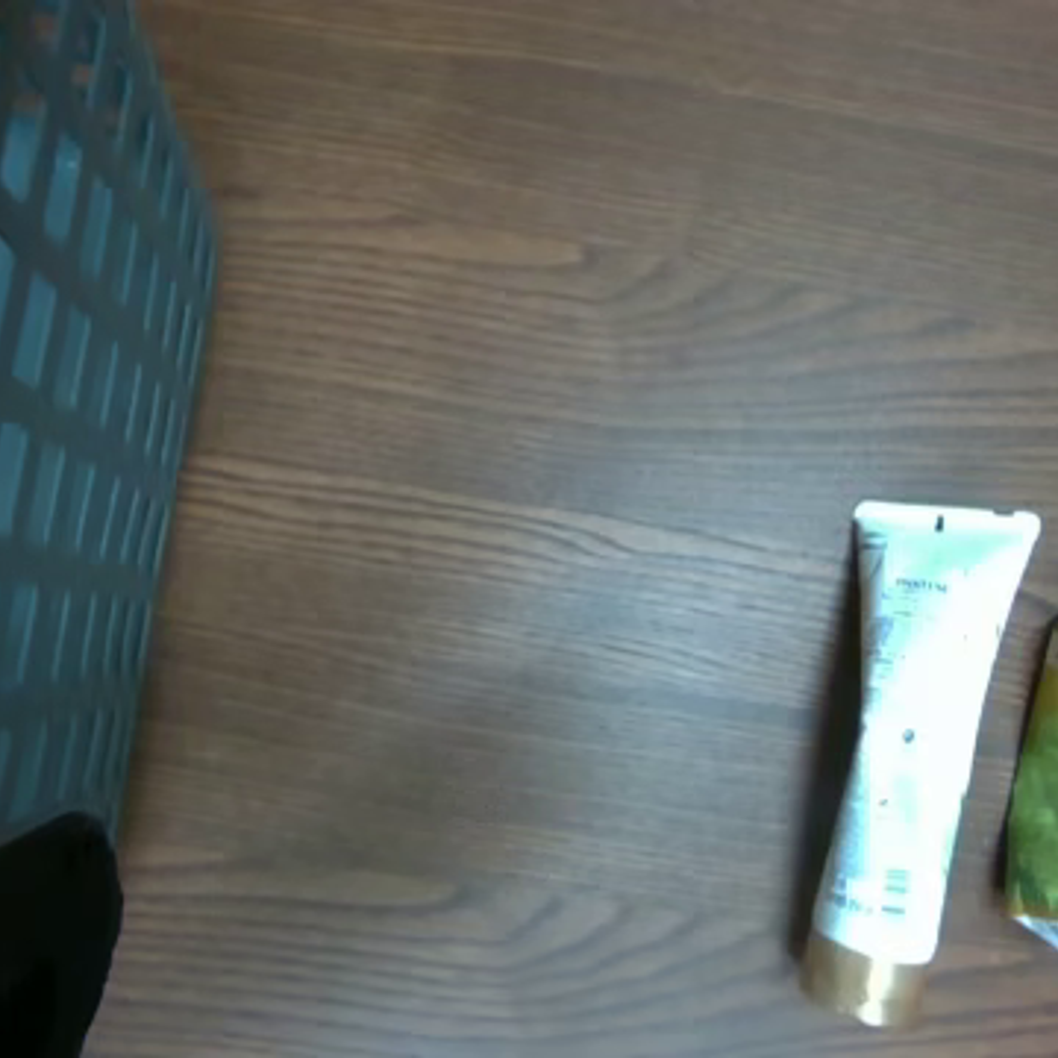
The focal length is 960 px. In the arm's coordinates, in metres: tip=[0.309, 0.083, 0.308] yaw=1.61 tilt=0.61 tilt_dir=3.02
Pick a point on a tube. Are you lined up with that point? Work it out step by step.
Tube: at (941, 553)
Spot straight below the gripper: (520, 716)
Error right in the image ≈ 0.173 m
Error up in the image ≈ 0.068 m
Image right, in the arm's axes = (cos(yaw), sin(yaw)) = (cos(1.61), sin(1.61)) = (-0.039, 0.999)
Image up, in the arm's axes = (-sin(yaw), cos(yaw)) = (-0.999, -0.039)
Move = error right × image right + error up × image up = 0.173 × (-0.039, 0.999) + 0.068 × (-0.999, -0.039) = (-0.075, 0.170) m
Goal = tip + move = (0.309, 0.083) + (-0.075, 0.170) = (0.234, 0.253) m
Distance to move = √((-0.075)² + 0.170²) = 0.186 m
Lined up (within 0.02 m)? 0.186 ≥ 0.02, so no
